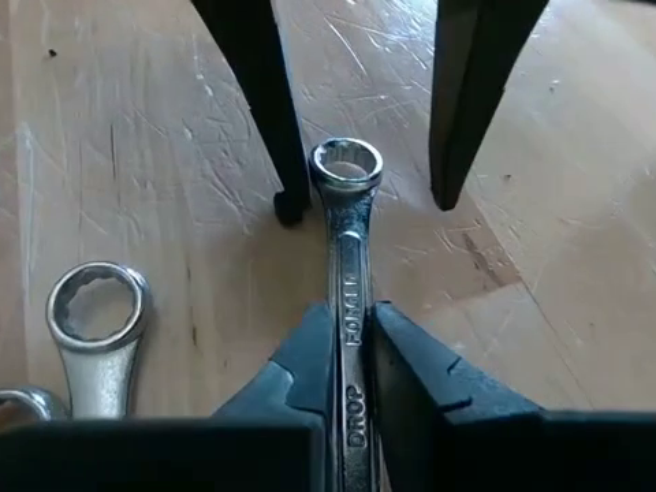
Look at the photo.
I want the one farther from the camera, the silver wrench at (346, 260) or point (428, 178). Point (428, 178).
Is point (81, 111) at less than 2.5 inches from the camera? No.
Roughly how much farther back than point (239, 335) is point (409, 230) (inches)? 1.0 inches.
